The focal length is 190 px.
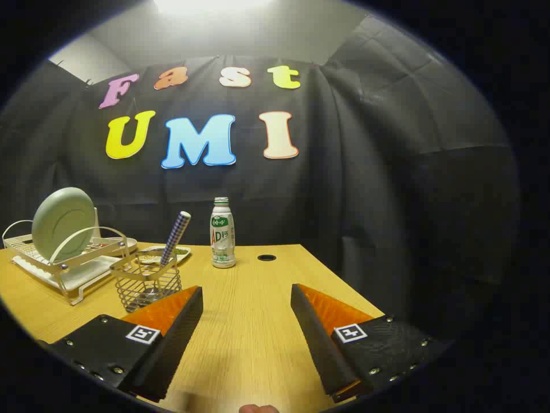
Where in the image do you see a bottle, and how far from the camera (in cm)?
(222,234), 43.6 cm

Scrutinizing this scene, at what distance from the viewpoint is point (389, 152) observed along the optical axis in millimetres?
639

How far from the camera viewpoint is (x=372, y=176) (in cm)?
70.9

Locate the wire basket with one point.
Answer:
(148, 281)

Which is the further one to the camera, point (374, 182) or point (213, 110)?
point (213, 110)

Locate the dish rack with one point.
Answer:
(67, 258)

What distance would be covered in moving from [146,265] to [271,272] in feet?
1.046

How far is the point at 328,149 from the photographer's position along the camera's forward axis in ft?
2.783

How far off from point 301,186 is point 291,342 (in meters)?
0.734

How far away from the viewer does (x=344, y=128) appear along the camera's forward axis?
0.809 meters

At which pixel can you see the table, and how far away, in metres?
(251, 321), 0.218 metres

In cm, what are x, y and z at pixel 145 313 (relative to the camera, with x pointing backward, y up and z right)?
(-7.8, -7.8, -7.9)

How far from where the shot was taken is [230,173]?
0.805 metres

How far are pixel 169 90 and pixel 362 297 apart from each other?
4.293 feet

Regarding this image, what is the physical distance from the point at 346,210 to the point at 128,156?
1.099m

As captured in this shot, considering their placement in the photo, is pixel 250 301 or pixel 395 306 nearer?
pixel 250 301

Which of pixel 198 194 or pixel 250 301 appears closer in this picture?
pixel 250 301

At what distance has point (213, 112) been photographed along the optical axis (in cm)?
80.1

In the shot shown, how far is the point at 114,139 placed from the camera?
2.211 ft

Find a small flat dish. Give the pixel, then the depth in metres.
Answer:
(182, 253), 0.491 metres

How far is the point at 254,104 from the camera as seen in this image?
33.17 inches

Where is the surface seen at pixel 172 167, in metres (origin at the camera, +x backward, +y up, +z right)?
(-0.756, 0.211, -0.466)
